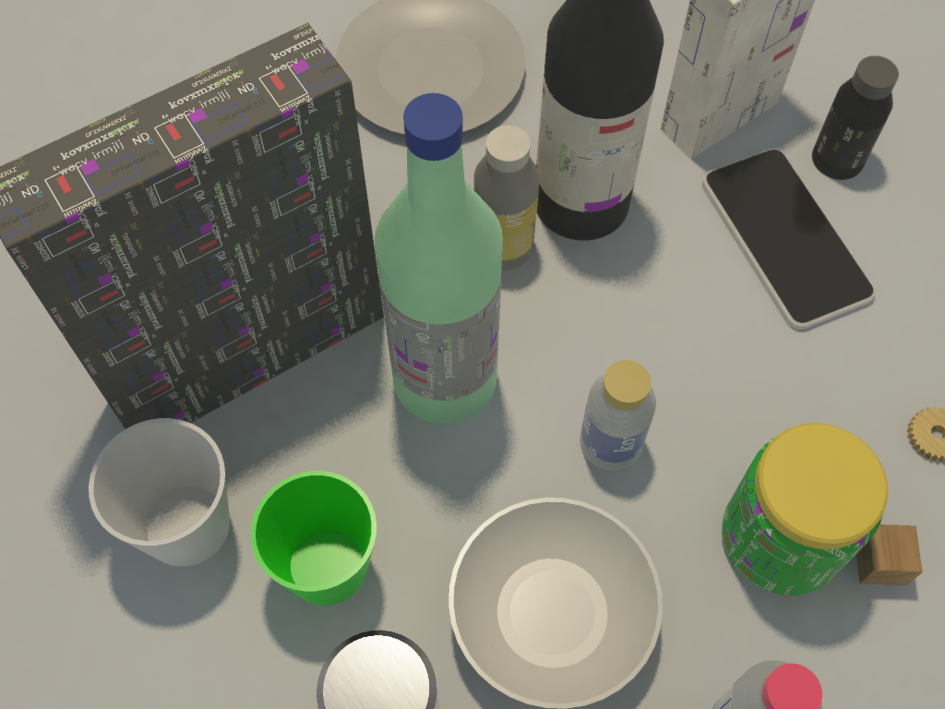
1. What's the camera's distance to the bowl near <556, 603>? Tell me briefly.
The camera is 78.5 cm from the bowl near <556, 603>.
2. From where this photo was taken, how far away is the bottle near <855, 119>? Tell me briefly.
It's about 88.0 cm away.
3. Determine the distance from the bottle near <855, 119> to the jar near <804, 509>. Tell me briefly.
Around 33.1 cm, point to point.
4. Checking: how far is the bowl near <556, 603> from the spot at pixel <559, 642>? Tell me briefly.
Just about 2.6 cm.
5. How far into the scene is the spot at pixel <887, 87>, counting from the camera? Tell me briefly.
Looks like 85.3 cm.
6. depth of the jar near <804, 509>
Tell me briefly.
Roughly 70.5 cm.
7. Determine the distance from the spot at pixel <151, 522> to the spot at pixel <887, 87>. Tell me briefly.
About 60.5 cm apart.
